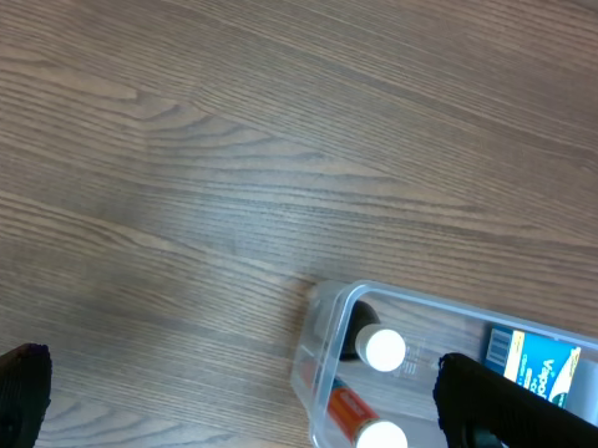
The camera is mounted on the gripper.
The white cap near [380, 344] on the left side of the tool?
[A] Yes
[B] No
B

Is the container near [441, 325] left or right of the robot hand?
[A] left
[B] right
B

depth of the white cap near [380, 344]
[A] 158 mm
[B] 281 mm
[C] 89 mm
B

Tell me the sideways offset of the blue lozenge box near [535, 360] relative to the end effector.
[A] right: 287 mm
[B] left: 287 mm
A

Along the gripper's forward direction, how far do the fingertips have left to the container near [441, 325]?
[A] 92 mm
[B] 54 mm
[C] 154 mm
[D] 260 mm
D

